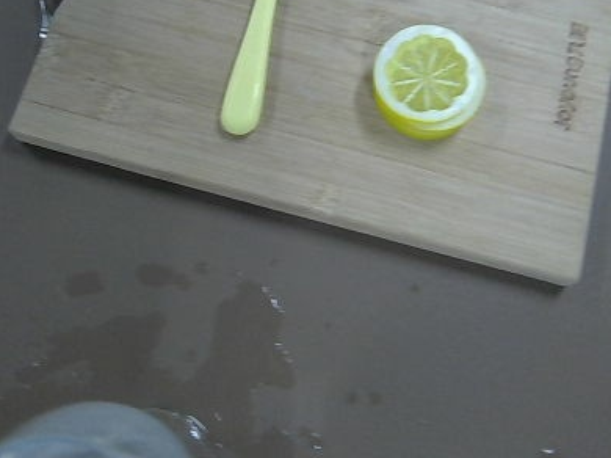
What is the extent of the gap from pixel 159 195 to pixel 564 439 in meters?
0.258

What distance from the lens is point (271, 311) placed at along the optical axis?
1.327ft

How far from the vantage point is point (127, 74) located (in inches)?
16.20

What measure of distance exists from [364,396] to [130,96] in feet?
0.695

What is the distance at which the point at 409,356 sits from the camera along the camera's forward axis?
15.91 inches

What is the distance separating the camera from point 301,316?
0.405 meters

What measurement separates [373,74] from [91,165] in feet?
0.559

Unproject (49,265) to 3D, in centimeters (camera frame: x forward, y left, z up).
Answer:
(40.2, 14.3, -2.1)

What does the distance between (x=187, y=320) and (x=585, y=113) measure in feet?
0.841

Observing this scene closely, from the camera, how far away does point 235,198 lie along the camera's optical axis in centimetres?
40.8

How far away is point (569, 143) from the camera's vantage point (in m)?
0.419

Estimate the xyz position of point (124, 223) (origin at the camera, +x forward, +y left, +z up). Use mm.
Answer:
(410, 103, 3)

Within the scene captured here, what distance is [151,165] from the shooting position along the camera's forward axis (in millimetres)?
402

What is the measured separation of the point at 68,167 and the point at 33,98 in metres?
0.044

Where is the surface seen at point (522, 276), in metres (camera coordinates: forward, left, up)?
(0.418, -0.122, -0.027)

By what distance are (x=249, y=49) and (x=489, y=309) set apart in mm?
200

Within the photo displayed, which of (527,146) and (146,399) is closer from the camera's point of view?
(146,399)

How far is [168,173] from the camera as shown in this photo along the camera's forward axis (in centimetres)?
40.2

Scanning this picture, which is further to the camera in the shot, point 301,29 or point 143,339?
point 301,29

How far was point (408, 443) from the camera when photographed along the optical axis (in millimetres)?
395
